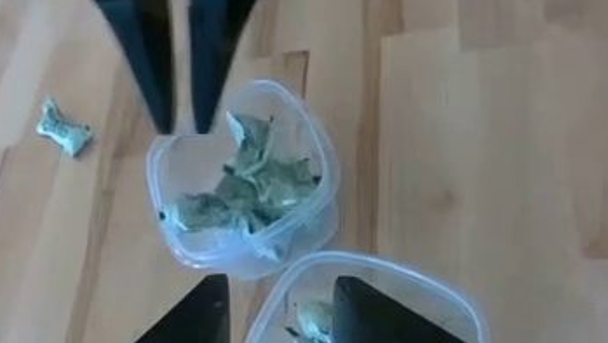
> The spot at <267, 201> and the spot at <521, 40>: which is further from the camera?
spot at <521, 40>
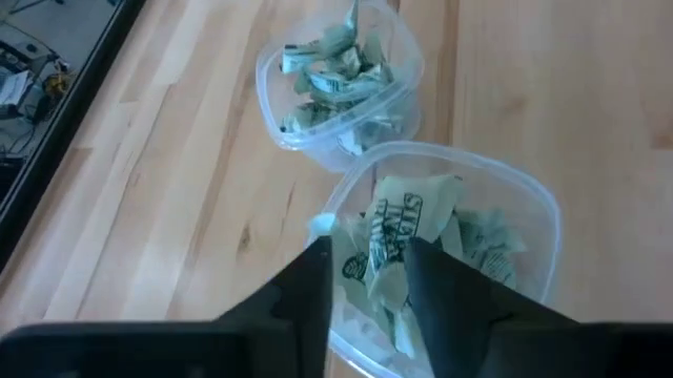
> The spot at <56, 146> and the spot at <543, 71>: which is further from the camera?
spot at <56, 146>
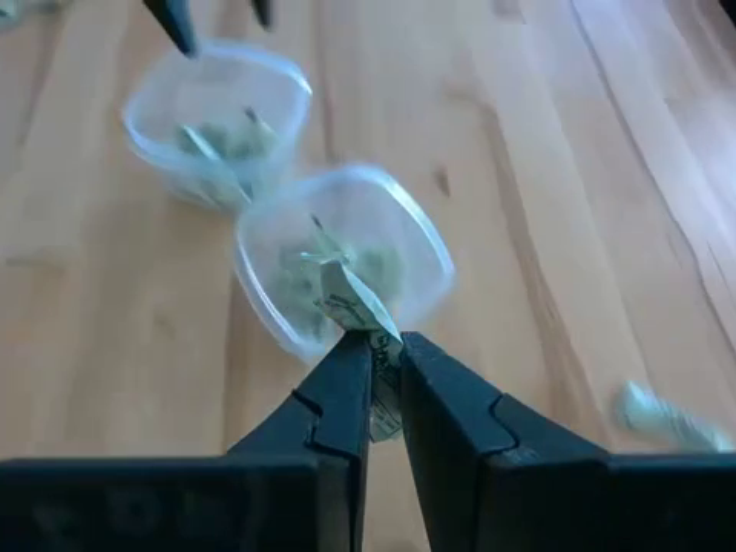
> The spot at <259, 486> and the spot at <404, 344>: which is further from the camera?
spot at <404, 344>
